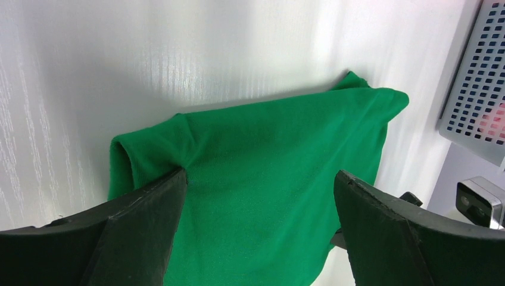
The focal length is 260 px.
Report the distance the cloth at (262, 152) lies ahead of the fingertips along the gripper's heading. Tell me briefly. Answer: About 0.025 meters.
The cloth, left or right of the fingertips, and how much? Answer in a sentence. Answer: It comes to 0.004 meters to the right.
